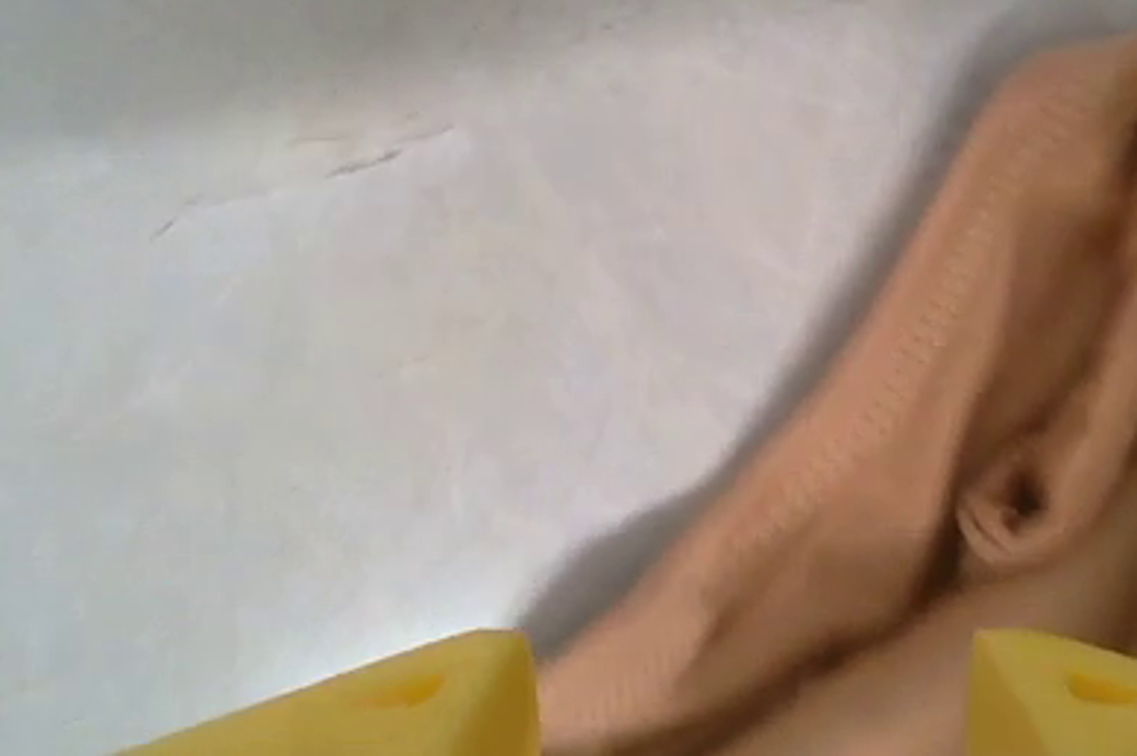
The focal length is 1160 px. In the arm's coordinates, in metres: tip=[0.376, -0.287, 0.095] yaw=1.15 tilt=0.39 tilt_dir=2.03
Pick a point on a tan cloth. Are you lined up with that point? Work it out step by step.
Tan cloth: at (1120, 312)
Where the gripper would land: (612, 424)
Gap right in the image ≈ 0.075 m
Gap up in the image ≈ 0.014 m
Image right, in the arm's axes = (cos(yaw), sin(yaw)) = (cos(1.15), sin(1.15)) = (0.408, 0.913)
Image up, in the arm's axes = (-sin(yaw), cos(yaw)) = (-0.913, 0.408)
Move = gap right * image right + gap up * image up = 0.075 * (0.408, 0.913) + 0.014 * (-0.913, 0.408) = (0.018, 0.074) m
Goal = tip + move = (0.376, -0.287) + (0.018, 0.074) = (0.394, -0.213) m
Length of the move = sqrt(0.018^2 + 0.074^2) = 0.076 m
Lined up (within 0.02 m)? 0.076 >= 0.02, so no
